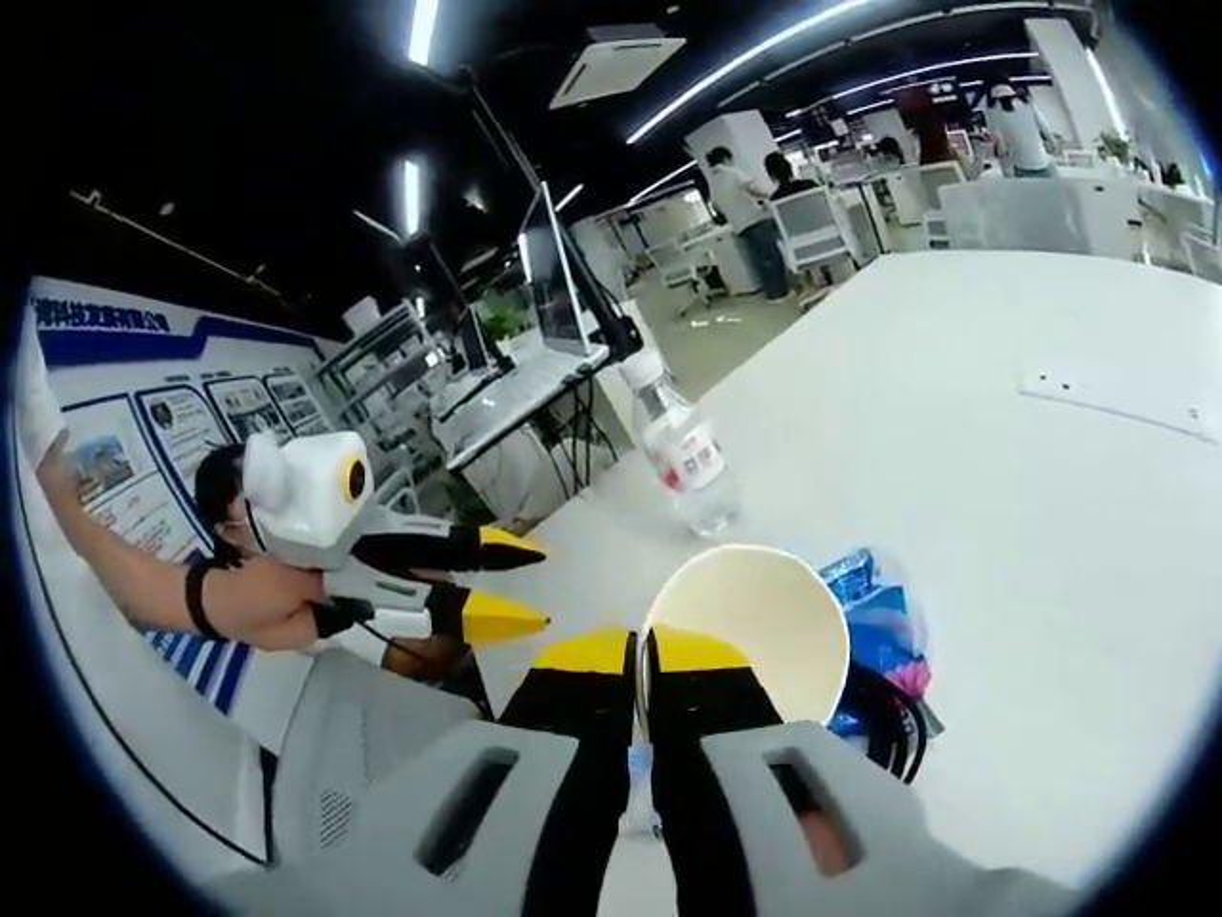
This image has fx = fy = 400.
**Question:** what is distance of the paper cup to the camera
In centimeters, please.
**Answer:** 11.6 centimeters

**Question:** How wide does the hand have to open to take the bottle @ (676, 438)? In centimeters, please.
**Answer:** 5.2 centimeters

